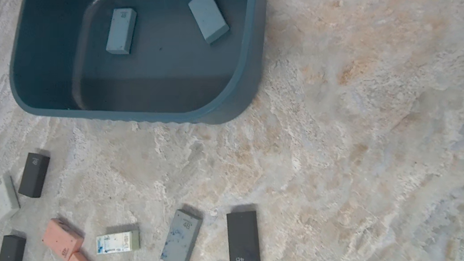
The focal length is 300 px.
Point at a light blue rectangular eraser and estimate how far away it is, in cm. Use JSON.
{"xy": [122, 24], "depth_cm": 32.0}
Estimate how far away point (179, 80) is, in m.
0.30
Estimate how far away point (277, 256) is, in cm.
25.0
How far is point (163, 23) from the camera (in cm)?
31.5
